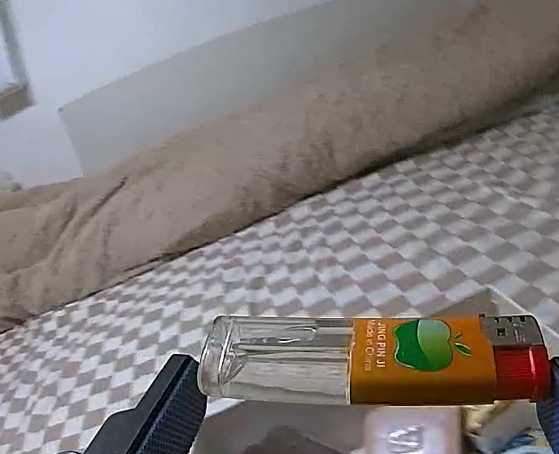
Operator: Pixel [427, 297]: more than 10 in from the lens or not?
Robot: Yes.
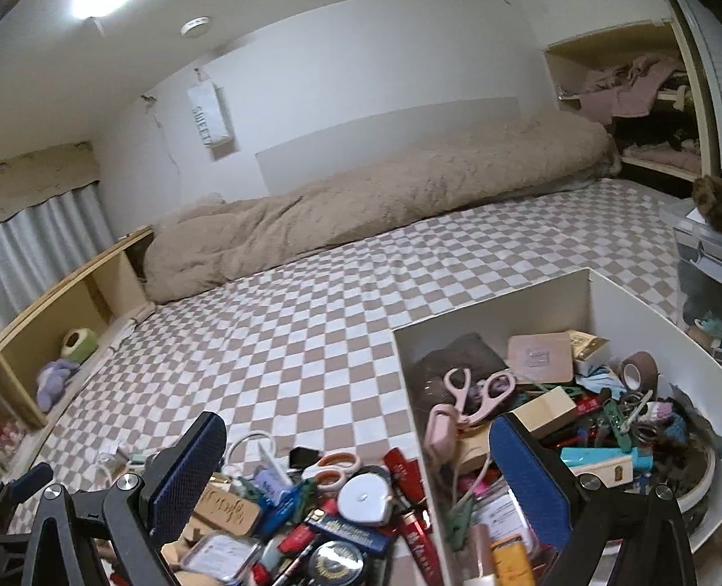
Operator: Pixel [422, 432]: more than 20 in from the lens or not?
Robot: No.
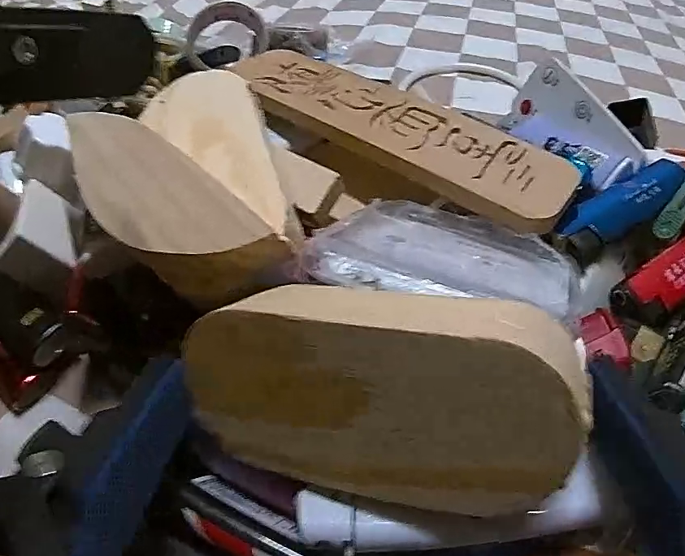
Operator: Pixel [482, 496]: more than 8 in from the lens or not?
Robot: No.
